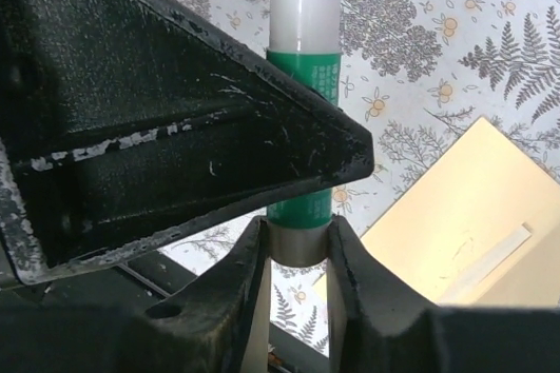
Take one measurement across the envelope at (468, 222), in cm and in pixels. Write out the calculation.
Real size ≈ 14.7 cm
Edge pixels: (420, 179), (557, 301)
Size in pixels = √((557 - 420)² + (301 - 179)²) = 183 px
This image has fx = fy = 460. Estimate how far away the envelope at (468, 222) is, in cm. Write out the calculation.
Distance = focal length · real size / size in pixels = 460 · 14.7 / 183 = 37.0 cm
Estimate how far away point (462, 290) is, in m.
0.403
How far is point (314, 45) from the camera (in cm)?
11.0
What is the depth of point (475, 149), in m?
0.403
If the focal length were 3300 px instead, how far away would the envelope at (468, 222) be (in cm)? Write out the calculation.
Distance = focal length · real size / size in pixels = 3300 · 14.7 / 183 = 265.1 cm
